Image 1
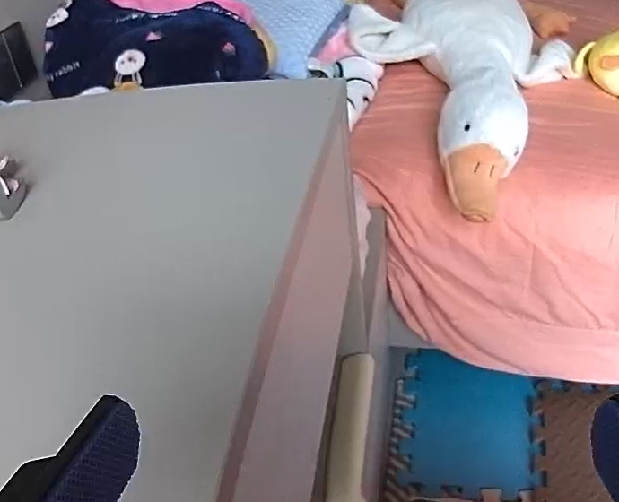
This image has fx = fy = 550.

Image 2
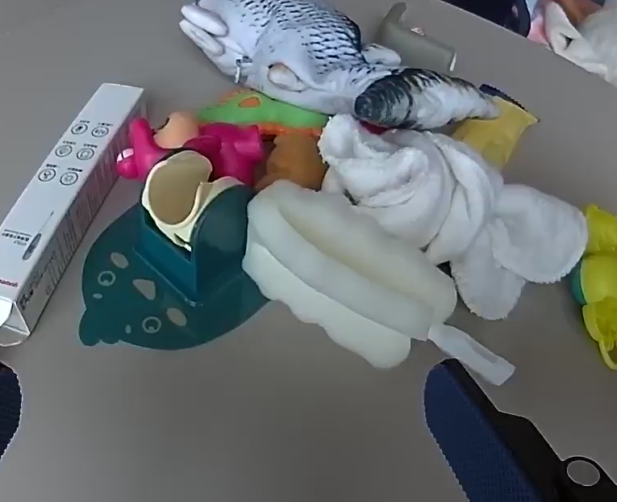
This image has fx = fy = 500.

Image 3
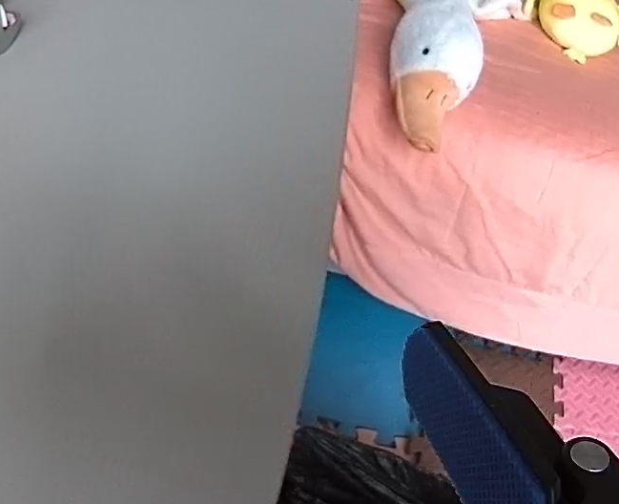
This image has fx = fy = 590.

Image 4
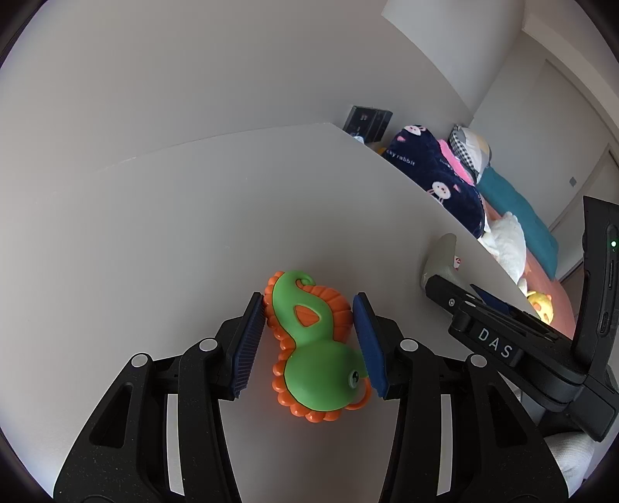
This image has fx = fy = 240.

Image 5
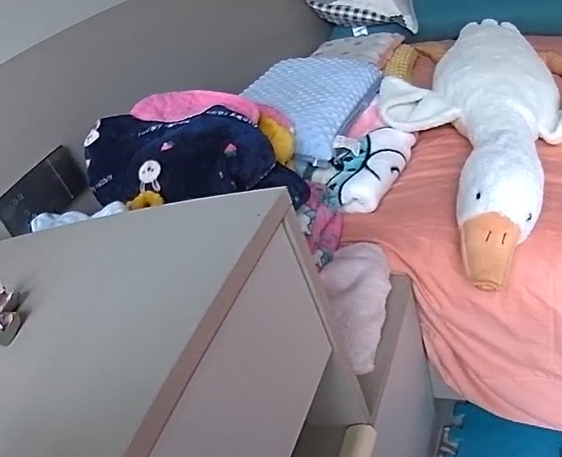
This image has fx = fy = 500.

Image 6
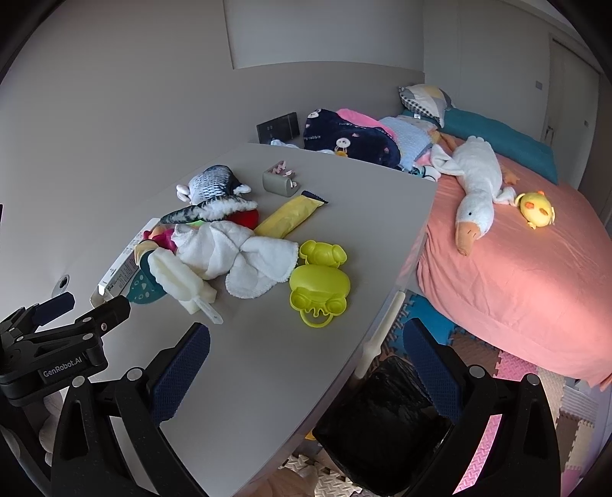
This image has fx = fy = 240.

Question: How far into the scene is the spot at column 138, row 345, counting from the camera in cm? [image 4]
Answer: roughly 9.1 centimetres

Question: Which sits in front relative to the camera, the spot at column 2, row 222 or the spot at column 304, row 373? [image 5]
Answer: the spot at column 304, row 373

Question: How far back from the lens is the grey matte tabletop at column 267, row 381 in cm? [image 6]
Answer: roughly 17.0 centimetres

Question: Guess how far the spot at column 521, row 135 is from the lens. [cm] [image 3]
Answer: roughly 82.0 centimetres

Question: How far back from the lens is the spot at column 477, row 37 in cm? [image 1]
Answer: roughly 92.3 centimetres

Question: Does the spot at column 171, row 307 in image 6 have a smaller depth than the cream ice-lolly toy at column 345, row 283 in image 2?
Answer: no

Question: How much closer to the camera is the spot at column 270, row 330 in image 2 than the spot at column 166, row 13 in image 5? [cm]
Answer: 83.3 centimetres

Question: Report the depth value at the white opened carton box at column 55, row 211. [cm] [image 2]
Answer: roughly 18.3 centimetres

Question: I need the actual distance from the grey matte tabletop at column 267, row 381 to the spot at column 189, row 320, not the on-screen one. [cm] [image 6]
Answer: roughly 10.5 centimetres

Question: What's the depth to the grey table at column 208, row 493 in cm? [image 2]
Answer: roughly 15.4 centimetres

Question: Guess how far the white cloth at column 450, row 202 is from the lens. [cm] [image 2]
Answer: roughly 19.4 centimetres

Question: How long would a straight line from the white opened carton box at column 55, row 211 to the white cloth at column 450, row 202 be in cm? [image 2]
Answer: roughly 16.0 centimetres

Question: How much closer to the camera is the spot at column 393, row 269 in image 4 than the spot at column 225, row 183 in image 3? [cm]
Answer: 5.4 centimetres

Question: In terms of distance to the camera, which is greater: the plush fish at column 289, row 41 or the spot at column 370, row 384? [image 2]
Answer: the plush fish at column 289, row 41

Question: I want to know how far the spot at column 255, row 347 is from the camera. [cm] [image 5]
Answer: roughly 34.4 centimetres

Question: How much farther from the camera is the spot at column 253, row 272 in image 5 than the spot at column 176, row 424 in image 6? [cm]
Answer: 20.7 centimetres

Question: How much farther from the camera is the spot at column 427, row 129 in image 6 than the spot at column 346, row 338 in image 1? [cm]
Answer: 58.7 centimetres

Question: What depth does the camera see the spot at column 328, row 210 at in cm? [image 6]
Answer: roughly 31.8 centimetres

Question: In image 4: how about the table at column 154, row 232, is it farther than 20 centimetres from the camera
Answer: no

